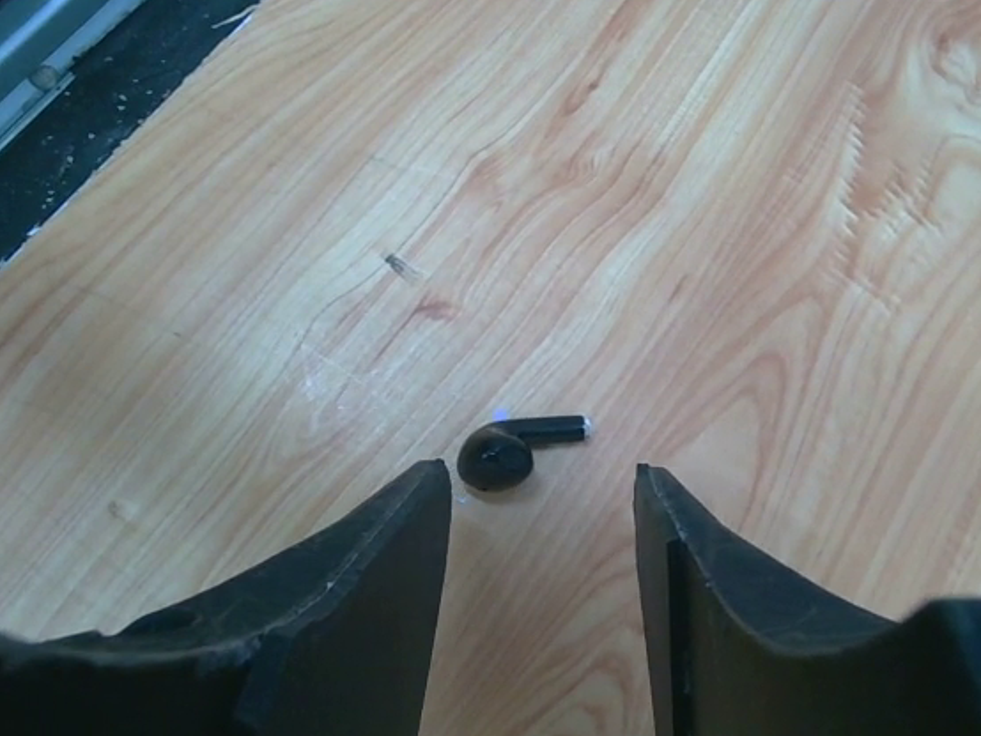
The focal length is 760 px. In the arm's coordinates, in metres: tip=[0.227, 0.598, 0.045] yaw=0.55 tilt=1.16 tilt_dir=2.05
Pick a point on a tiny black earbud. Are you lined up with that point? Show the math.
Tiny black earbud: at (496, 460)
Where the gripper would land if lowered straight down: (525, 503)
Offset right in the picture ~ -0.007 m
Offset up in the picture ~ 0.008 m
Picture right, in the arm's axes = (cos(yaw), sin(yaw)) = (cos(0.55), sin(0.55)) = (0.853, 0.523)
Picture up, in the arm's axes = (-sin(yaw), cos(yaw)) = (-0.523, 0.853)
Move = offset right * picture right + offset up * picture up = -0.007 * (0.853, 0.523) + 0.008 * (-0.523, 0.853) = (-0.010, 0.003) m
Goal = tip + move = (0.227, 0.598) + (-0.010, 0.003) = (0.217, 0.601) m
Length of the move = sqrt((-0.010)**2 + 0.003**2) = 0.010 m
Lined up (within 0.02 m)? 0.010 < 0.02, so yes
